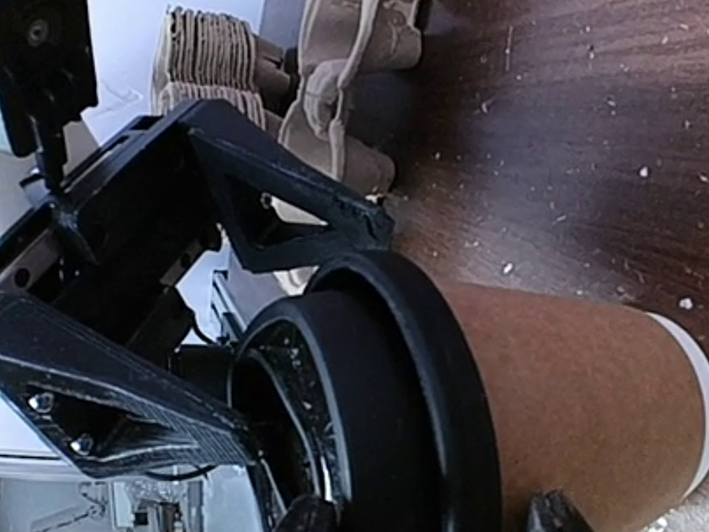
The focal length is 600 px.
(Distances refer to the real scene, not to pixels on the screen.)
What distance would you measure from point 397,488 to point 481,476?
0.045ft

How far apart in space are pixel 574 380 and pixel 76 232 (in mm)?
142

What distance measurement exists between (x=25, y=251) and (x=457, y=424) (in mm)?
141

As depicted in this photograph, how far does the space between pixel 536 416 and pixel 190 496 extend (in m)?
1.003

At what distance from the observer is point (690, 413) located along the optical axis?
0.127 m

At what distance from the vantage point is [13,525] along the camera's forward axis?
136.32 inches

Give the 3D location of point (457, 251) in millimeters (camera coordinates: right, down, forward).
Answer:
(44, -6, 255)

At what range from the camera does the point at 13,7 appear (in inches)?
4.67

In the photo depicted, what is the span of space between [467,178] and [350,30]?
0.447 feet

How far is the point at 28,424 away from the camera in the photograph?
15.2 cm

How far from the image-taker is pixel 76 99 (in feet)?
0.513

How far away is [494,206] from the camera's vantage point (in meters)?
0.230

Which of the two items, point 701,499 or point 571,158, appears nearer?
point 701,499

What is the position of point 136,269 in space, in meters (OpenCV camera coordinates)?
(-0.076, 0.002, 0.198)

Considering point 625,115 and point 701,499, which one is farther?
point 625,115

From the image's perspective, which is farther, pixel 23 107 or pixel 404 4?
pixel 404 4

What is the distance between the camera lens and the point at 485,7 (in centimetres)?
23.8

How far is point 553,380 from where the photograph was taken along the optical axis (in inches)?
4.39

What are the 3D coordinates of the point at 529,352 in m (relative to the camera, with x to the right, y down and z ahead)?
(0.034, 0.017, 0.114)

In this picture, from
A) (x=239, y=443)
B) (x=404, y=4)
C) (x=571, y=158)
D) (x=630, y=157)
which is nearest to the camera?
(x=239, y=443)

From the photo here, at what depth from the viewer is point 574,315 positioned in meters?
0.133

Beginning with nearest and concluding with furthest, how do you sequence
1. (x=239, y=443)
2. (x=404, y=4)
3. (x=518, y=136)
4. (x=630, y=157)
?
(x=239, y=443)
(x=630, y=157)
(x=518, y=136)
(x=404, y=4)

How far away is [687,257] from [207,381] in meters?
0.448
